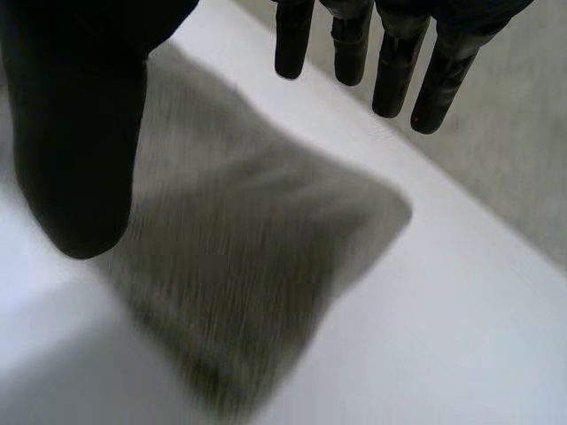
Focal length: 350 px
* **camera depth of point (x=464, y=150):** 0.60 m
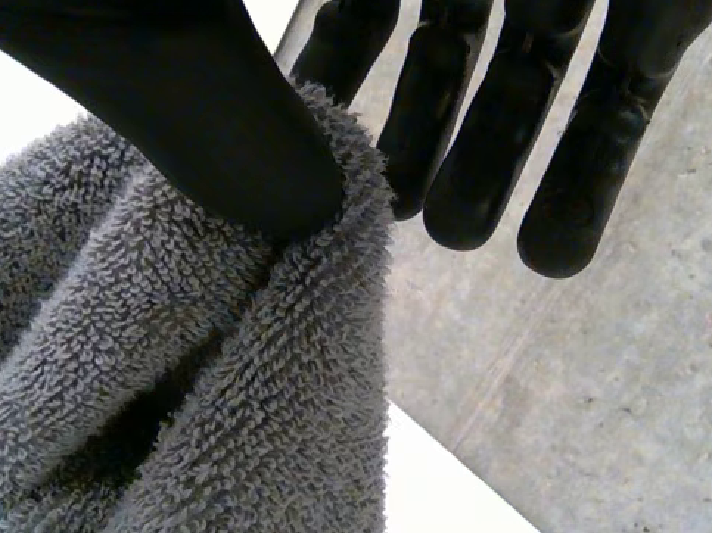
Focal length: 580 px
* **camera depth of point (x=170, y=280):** 0.08 m
